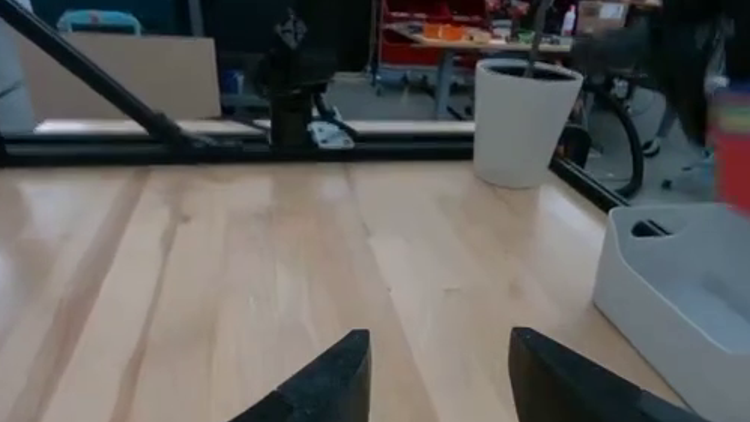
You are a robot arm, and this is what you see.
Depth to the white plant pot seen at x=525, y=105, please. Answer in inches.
~22.3 inches
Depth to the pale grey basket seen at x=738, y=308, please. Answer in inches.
~16.9 inches
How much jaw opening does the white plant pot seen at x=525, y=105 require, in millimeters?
~107 millimeters
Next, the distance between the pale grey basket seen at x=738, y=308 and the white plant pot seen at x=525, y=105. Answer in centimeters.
~30.4 centimeters
